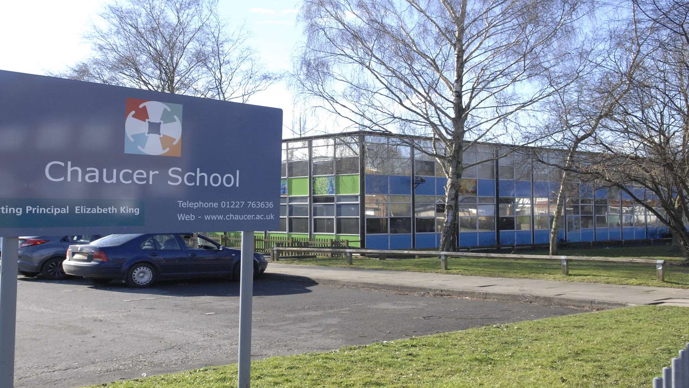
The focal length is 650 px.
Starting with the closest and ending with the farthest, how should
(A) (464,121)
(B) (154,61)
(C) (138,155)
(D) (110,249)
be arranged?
(C) (138,155)
(D) (110,249)
(A) (464,121)
(B) (154,61)

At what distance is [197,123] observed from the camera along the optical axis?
18.8 feet

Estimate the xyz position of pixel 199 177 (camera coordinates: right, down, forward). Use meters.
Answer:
(-1.26, -0.14, 5.66)

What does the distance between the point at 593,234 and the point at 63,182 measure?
4372 centimetres

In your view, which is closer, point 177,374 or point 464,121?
point 177,374

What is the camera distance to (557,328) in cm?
940

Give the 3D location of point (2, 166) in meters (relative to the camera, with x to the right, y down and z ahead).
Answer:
(-2.35, -0.19, 4.51)

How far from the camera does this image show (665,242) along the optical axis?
47.6 meters

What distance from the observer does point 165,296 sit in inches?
561

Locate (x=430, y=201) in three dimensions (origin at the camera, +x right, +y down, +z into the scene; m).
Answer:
(4.74, 0.41, 35.80)

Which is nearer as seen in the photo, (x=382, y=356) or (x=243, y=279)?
(x=243, y=279)

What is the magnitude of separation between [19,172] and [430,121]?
790 inches

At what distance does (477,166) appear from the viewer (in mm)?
37260

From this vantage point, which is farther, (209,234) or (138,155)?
(209,234)

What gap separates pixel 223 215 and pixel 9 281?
1904 millimetres

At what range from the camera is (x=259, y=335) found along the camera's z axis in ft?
30.8

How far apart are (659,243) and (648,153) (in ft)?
98.4

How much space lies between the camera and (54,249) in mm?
17903

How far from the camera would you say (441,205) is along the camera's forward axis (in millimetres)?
35670

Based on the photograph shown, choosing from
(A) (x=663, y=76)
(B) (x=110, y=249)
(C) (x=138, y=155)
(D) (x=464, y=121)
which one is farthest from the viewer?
(D) (x=464, y=121)

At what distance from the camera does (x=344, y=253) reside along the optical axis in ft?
91.4

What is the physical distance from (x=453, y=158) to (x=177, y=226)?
20.2 m

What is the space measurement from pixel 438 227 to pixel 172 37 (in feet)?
57.4
